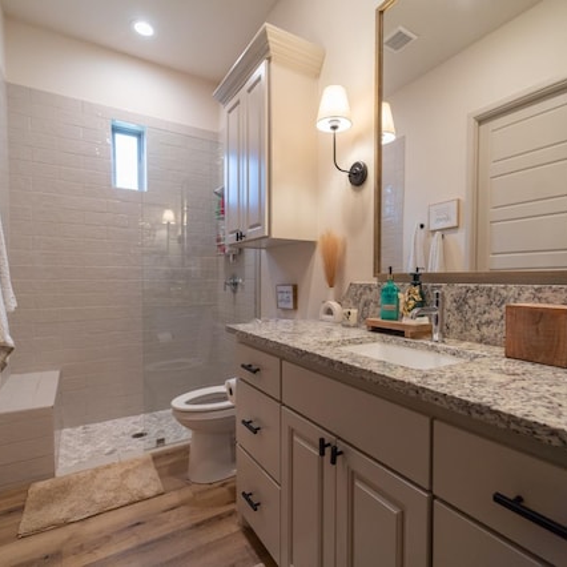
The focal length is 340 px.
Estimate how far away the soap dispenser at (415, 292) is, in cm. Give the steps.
Opposite edges: (418, 268), (409, 315)
Actual span ≈ 19.3 cm
Span in the image = √((418 − 409)² + (315 − 268)²) = 48 px
Distance from the camera = focal length × actual span ÷ span in the image = 340 × 19.3 ÷ 48 = 136.7 cm
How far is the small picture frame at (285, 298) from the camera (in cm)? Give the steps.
Opposite edges: (286, 283), (286, 310)
Actual span ≈ 17.2 cm
Span in the image = 310 − 283 = 27 px
Distance from the camera = focal length × actual span ÷ span in the image = 340 × 17.2 ÷ 27 = 216.6 cm
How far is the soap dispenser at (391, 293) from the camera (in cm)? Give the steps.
Opposite edges: (389, 266), (389, 320)
Actual span ≈ 22.3 cm
Span in the image = 320 − 266 = 54 px
Distance from the camera = focal length × actual span ÷ span in the image = 340 × 22.3 ÷ 54 = 140.4 cm
